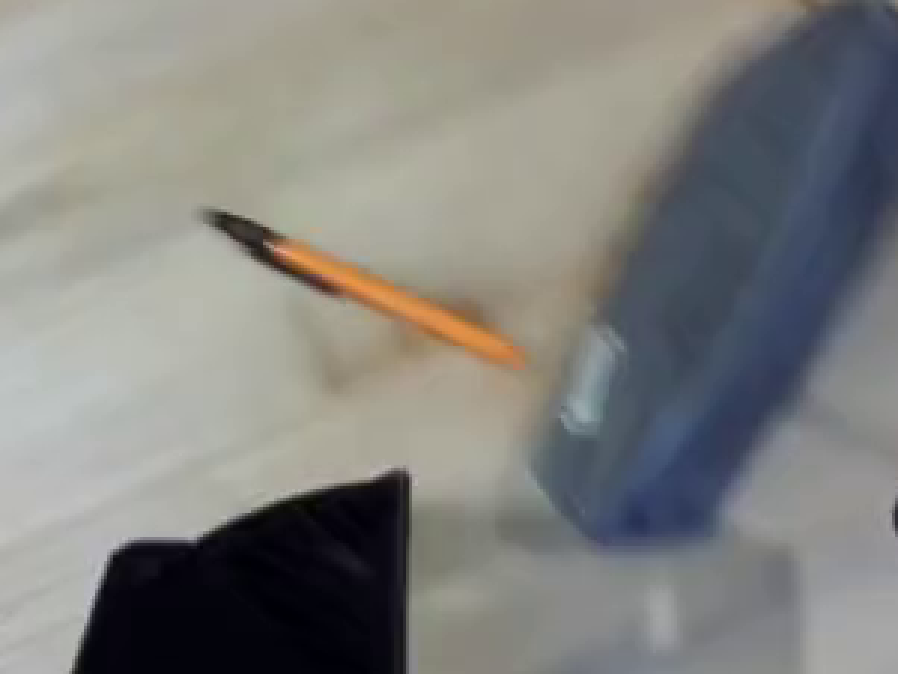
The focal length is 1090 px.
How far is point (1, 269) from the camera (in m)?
0.457
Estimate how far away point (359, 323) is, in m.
0.452
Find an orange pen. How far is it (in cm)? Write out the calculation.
Position in the image: (269, 246)
Opposite edges: (208, 219), (522, 364)
Span in the image = sqrt((522 - 208)^2 + (364 - 219)^2) = 346 px
Real span ≈ 14.4 cm
Depth = focal length * real span / span in the image = 1090 * 14.4 / 346 = 45.4 cm
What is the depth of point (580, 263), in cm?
45.6
